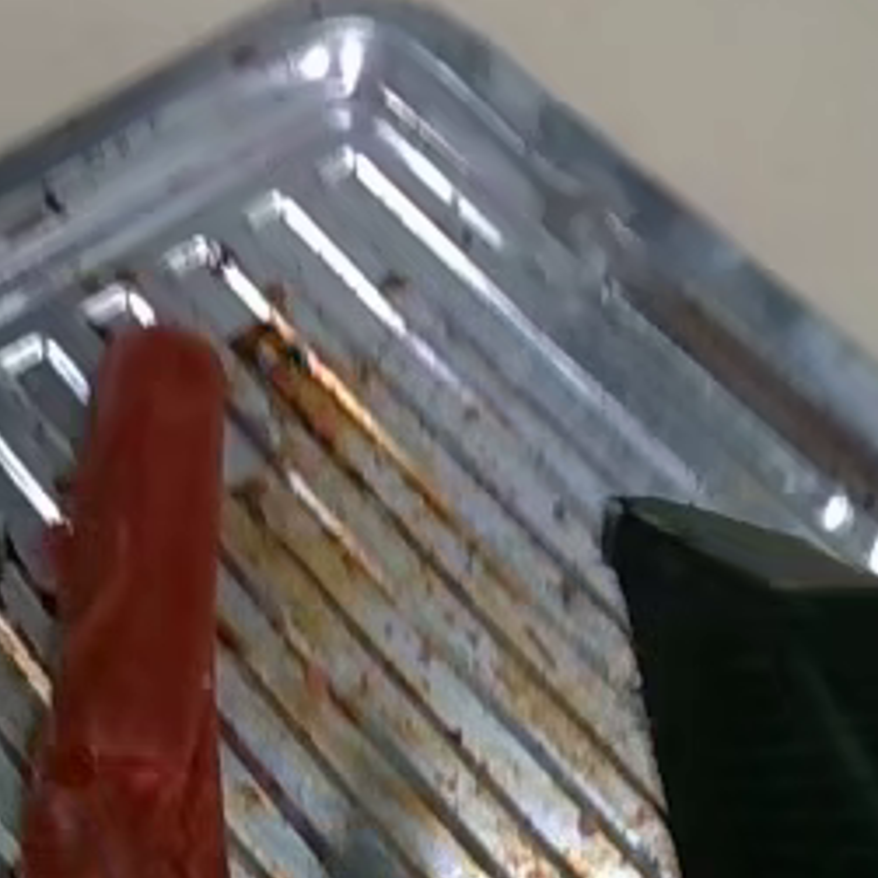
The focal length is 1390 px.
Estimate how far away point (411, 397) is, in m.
0.170
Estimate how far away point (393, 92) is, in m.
0.197
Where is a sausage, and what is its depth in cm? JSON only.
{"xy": [120, 837], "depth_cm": 12.6}
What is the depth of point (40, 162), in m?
0.177
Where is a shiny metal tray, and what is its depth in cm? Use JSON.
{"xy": [487, 334], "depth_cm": 17.5}
